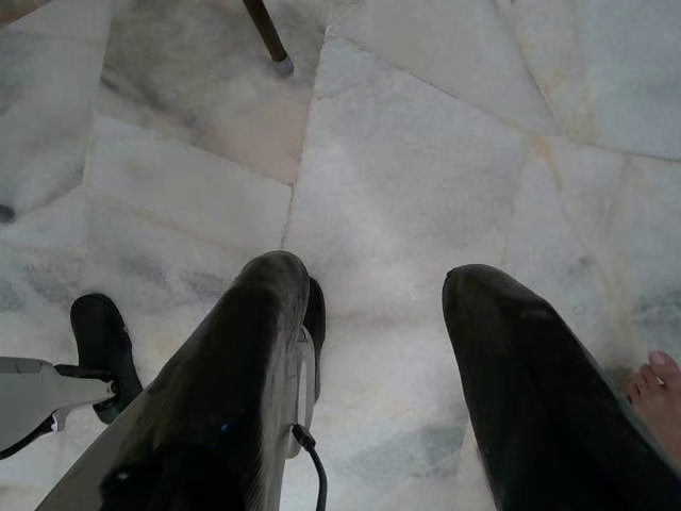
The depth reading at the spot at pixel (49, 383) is forty-five centimetres.
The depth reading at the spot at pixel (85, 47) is sixty-two centimetres.
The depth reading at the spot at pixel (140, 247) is sixty-three centimetres.
